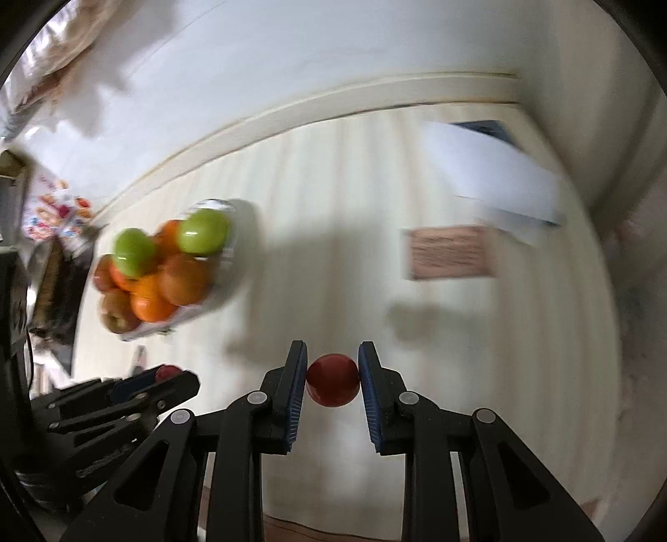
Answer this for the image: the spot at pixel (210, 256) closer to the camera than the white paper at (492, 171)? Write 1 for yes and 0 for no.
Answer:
0
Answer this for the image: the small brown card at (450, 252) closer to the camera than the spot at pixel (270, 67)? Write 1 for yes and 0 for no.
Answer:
1
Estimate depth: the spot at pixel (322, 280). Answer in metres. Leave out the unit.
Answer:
0.228
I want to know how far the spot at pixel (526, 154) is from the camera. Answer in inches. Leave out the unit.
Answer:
7.9
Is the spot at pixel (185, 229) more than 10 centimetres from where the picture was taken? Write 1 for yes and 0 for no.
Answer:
1
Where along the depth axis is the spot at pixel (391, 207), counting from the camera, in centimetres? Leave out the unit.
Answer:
23.1
